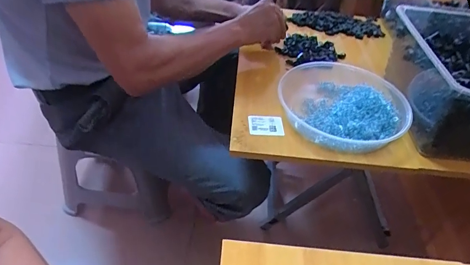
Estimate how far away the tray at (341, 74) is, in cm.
64.2
